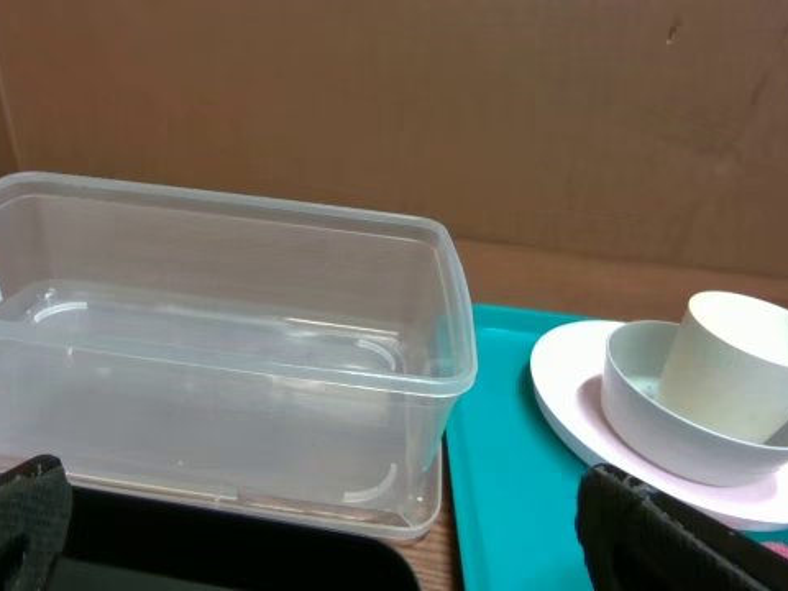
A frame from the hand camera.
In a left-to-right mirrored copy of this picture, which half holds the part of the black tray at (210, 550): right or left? right
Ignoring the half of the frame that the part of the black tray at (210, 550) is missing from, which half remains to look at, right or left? left
